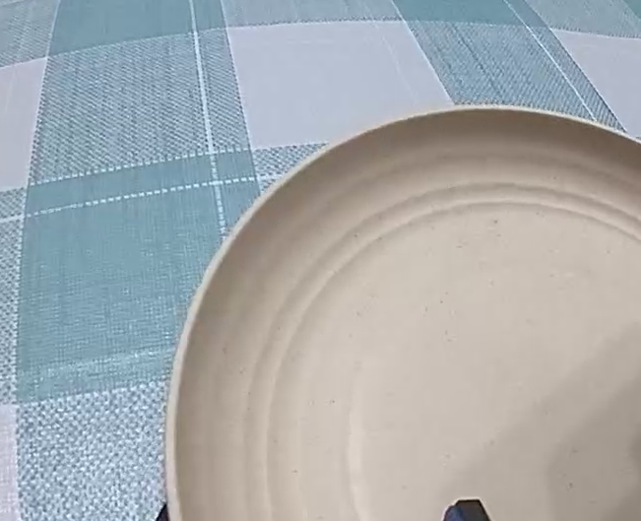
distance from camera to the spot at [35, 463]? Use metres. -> 0.128 metres or so.
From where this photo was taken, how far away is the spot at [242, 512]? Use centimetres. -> About 11.3 centimetres from the camera.
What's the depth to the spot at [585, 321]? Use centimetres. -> The camera is 15.7 centimetres from the spot at [585, 321].
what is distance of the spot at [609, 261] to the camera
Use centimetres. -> Maybe 16.7 centimetres.
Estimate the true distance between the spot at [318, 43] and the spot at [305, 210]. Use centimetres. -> ~11.1 centimetres
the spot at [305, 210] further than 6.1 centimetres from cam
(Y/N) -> Y
